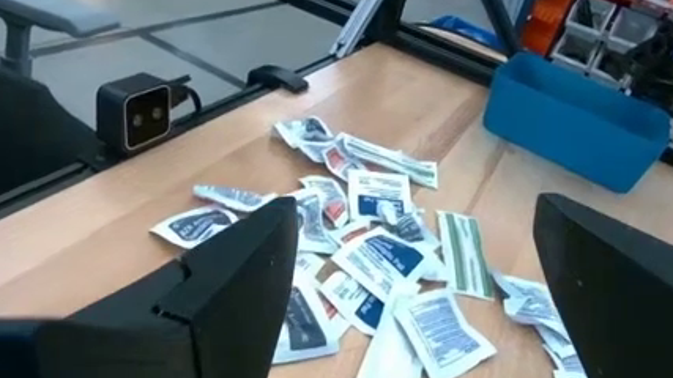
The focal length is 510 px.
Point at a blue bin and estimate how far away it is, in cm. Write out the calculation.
Position in the image: (588, 126)
Endpoints: (491, 87), (656, 158)
Span in pixels = √((656 − 491)² + (158 − 87)²) = 180 px
Actual span ≈ 17.6 cm
Depth = focal length × actual span / span in pixels = 510 × 17.6 / 180 = 49.9 cm
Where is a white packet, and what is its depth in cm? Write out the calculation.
Position in the image: (451, 347)
Endpoints: (423, 293), (465, 370)
Span in pixels = √((465 − 423)² + (370 − 293)²) = 88 px
Actual span ≈ 4.9 cm
Depth = focal length × actual span / span in pixels = 510 × 4.9 / 88 = 28.4 cm
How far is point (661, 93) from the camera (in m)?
0.616
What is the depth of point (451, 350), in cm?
30.0
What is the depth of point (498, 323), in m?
0.330
